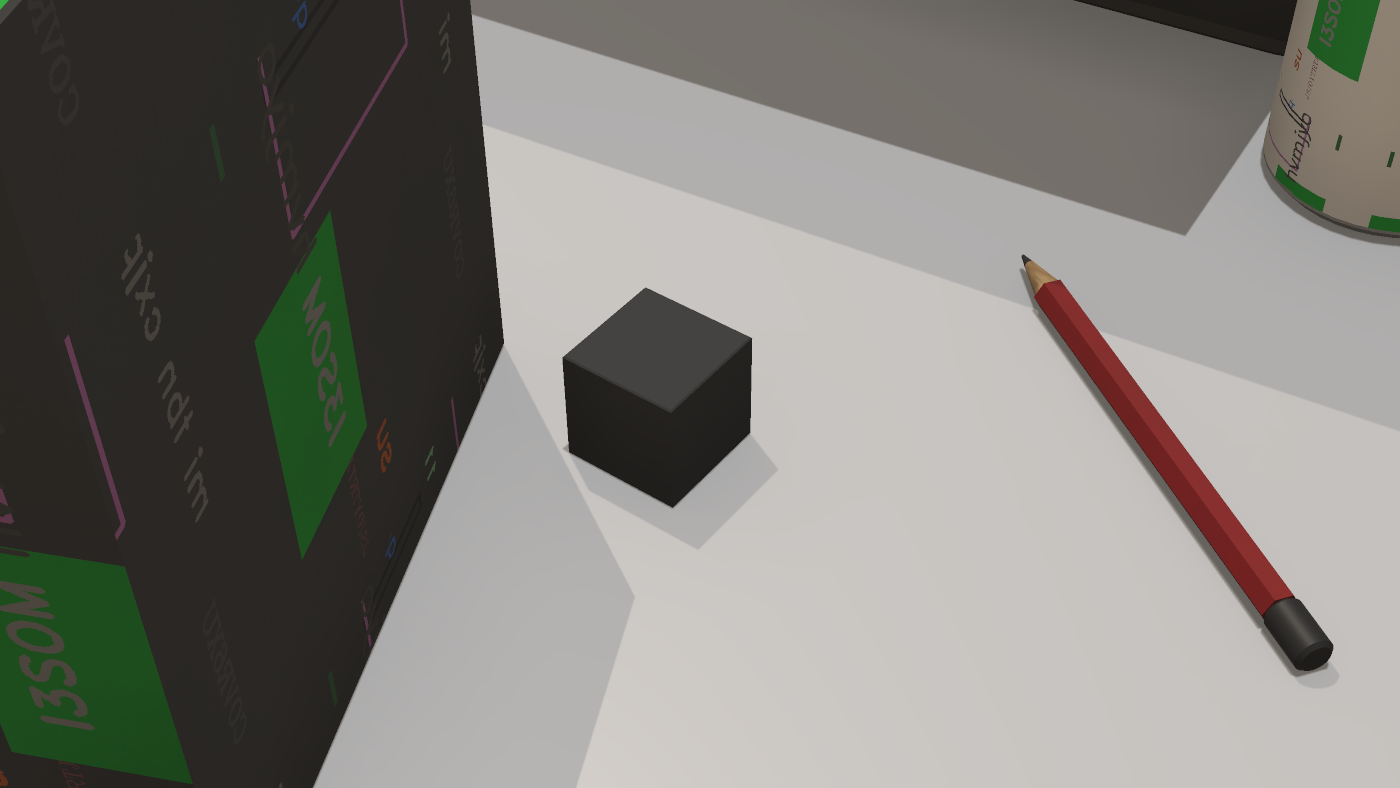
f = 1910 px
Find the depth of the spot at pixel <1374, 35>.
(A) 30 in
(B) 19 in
B
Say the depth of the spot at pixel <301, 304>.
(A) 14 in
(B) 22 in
A
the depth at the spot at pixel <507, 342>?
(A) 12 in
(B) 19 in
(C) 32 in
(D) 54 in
B
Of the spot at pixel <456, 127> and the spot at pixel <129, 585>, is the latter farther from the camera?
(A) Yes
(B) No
B
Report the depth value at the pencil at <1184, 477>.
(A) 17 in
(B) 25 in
A
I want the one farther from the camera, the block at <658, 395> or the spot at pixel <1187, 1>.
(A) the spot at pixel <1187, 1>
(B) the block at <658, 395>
A
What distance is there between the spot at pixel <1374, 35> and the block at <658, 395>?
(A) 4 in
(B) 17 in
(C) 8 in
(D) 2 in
C
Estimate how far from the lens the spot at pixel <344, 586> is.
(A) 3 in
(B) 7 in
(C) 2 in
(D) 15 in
D
